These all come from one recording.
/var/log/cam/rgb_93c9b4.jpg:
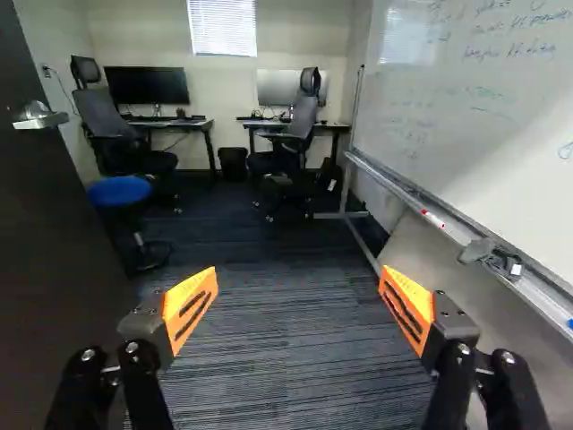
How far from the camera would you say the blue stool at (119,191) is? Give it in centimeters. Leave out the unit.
117.0
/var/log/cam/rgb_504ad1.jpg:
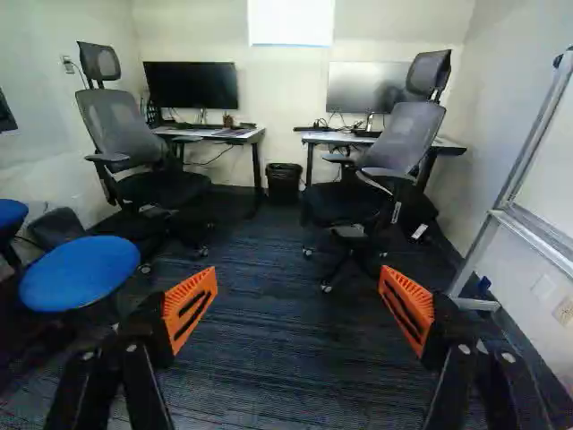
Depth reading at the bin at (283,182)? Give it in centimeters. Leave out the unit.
216.7
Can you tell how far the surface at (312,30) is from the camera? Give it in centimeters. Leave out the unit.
172.0
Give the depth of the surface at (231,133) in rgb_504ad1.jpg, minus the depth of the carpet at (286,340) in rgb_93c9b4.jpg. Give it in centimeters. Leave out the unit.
80.6
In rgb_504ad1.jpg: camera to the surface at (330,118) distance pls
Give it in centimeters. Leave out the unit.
204.5
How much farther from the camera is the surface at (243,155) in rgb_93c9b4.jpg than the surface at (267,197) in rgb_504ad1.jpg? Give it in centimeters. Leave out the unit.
39.2
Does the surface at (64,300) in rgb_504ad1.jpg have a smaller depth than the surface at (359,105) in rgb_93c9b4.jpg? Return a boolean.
true
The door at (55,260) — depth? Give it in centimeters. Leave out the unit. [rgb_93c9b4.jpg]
57.1
